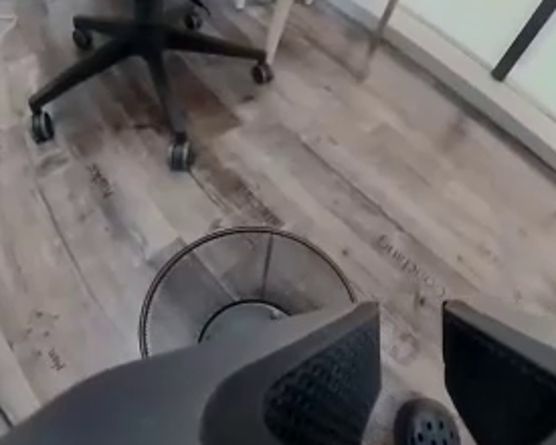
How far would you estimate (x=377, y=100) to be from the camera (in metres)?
0.978

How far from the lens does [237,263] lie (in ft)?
2.155

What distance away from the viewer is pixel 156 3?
1.992 ft

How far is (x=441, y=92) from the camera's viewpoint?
3.535 ft

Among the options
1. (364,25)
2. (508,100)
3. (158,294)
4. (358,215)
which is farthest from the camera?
(364,25)

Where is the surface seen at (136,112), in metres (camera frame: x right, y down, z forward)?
(-0.391, -0.270, 0.820)

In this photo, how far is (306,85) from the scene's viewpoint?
96.5cm

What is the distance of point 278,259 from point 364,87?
0.718m

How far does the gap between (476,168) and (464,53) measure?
0.791 m

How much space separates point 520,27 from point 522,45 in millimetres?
107

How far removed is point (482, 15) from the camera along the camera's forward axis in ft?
3.341

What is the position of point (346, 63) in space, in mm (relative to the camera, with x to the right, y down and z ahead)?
(232, -615, 1069)

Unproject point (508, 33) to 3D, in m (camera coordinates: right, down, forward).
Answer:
(1.041, -0.908, 0.968)

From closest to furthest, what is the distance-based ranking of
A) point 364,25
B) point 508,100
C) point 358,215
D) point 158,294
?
point 158,294, point 358,215, point 508,100, point 364,25

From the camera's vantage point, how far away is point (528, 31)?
85.7 cm

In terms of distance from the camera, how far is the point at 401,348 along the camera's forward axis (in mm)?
584

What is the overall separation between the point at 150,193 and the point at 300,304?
396mm

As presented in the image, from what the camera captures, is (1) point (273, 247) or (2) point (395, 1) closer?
(1) point (273, 247)

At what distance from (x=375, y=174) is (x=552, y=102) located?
1130 mm

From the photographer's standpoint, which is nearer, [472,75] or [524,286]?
[524,286]

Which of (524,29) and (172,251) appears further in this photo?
(524,29)

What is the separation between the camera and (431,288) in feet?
2.134

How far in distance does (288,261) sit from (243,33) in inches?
35.50
